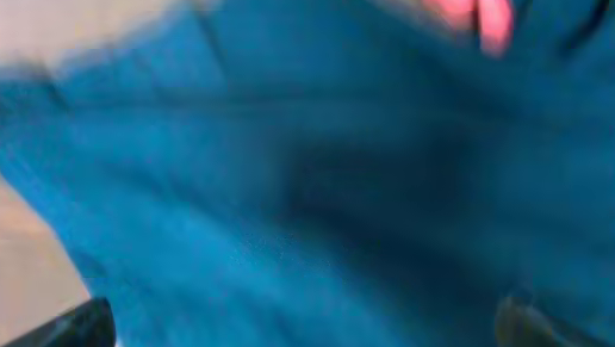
Operator: Is the spot at pixel (193, 289) located more distant from the camera compared to the spot at pixel (209, 103)? Write 1 for yes and 0 for no.
Robot: 0
Operator: Is the spot at pixel (225, 55) located more distant from the camera compared to the spot at pixel (243, 247)? Write 1 for yes and 0 for no.
Robot: 1
Operator: Taking 10 centimetres as the threshold, is the spot at pixel (310, 335) beyond it from the camera? Write 1 for yes and 0 for no.
Robot: 1
